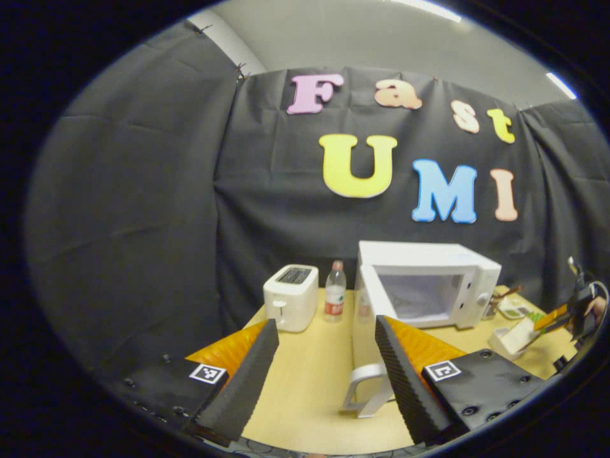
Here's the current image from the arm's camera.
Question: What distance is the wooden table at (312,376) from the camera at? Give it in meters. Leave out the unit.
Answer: 0.373

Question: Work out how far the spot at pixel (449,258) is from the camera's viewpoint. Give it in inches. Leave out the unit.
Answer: 20.1

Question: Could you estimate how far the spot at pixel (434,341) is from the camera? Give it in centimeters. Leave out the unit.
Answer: 8.7

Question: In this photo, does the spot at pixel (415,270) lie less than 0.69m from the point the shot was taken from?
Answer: yes

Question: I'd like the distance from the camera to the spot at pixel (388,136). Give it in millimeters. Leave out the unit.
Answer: 819

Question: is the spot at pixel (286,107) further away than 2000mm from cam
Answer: no

